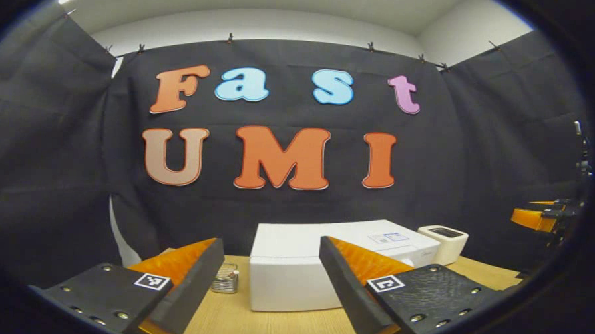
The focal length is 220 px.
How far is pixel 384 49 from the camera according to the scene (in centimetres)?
149.2

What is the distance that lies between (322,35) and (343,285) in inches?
70.89

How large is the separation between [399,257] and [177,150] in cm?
89.2

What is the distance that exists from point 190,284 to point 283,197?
775 millimetres

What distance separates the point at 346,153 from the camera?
89.7 centimetres

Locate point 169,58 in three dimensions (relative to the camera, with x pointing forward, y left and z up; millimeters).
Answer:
(859, 668, 672)

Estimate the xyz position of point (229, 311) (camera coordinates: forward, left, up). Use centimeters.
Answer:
(43.5, 16.3, -45.2)

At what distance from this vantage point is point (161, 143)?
0.78 metres

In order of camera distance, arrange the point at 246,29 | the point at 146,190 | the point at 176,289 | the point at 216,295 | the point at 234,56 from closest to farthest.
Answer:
the point at 176,289
the point at 216,295
the point at 146,190
the point at 234,56
the point at 246,29

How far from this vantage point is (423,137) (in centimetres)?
96.6

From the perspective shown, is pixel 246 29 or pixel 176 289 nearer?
pixel 176 289

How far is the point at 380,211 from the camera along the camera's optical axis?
89.9 centimetres

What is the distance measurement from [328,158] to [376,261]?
2.573ft

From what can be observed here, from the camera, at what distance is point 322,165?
2.877 ft

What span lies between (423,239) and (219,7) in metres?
2.24

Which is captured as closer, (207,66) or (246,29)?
(207,66)

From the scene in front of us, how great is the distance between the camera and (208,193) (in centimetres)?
80.5

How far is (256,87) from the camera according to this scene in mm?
874

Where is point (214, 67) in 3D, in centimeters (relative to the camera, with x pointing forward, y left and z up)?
(87.3, 38.7, 55.0)

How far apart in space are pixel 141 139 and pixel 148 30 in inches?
48.32

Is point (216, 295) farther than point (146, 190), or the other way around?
point (146, 190)

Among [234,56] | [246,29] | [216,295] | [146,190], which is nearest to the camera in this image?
[216,295]

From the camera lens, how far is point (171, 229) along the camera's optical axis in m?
0.79
